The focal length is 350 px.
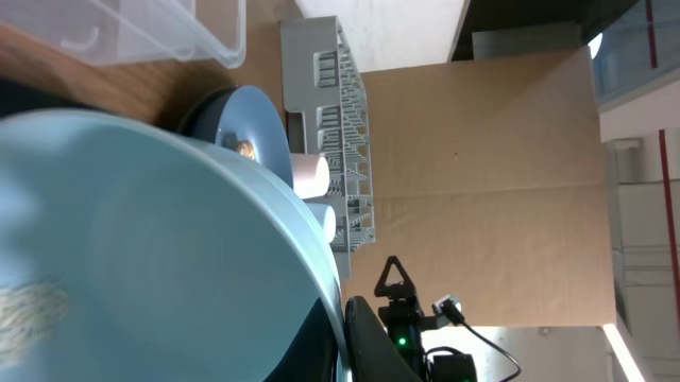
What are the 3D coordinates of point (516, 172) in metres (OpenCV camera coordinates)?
(0.519, -0.057, 1.024)

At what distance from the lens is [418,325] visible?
1.834 feet

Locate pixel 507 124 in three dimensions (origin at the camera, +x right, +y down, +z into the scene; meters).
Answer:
(0.495, -0.201, 1.033)

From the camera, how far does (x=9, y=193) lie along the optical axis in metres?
0.10

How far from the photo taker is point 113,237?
0.13 metres

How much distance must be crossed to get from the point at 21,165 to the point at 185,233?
1.96 inches

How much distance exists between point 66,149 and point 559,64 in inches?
48.20

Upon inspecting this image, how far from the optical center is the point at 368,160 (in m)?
1.07

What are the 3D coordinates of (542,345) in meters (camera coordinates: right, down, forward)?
(1.613, 1.244, 2.759)

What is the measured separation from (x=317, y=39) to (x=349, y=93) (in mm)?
307

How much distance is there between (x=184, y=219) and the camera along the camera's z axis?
124mm

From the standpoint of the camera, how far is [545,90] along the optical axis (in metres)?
1.02

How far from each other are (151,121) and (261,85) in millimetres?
258

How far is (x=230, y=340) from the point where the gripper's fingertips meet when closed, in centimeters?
6.1

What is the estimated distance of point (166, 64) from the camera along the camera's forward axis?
302 millimetres

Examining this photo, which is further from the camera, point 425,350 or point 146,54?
point 425,350

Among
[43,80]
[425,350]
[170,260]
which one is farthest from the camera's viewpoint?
[425,350]

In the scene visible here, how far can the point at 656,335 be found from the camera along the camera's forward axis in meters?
2.61

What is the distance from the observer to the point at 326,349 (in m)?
0.07

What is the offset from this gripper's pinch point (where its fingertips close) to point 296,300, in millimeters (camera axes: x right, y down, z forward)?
(-16, 6, 31)

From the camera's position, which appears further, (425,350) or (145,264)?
(425,350)

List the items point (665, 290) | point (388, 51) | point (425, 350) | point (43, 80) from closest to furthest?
point (43, 80) → point (425, 350) → point (388, 51) → point (665, 290)

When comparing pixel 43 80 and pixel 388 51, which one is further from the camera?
pixel 388 51

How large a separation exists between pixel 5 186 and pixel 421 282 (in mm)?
1059

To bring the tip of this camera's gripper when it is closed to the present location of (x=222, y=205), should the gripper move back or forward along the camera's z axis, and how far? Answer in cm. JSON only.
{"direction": "forward", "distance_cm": 2.3}

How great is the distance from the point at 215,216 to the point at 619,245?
134.73 inches

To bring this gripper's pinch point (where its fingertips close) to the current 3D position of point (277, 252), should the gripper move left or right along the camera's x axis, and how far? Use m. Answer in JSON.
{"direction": "left", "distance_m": 0.022}
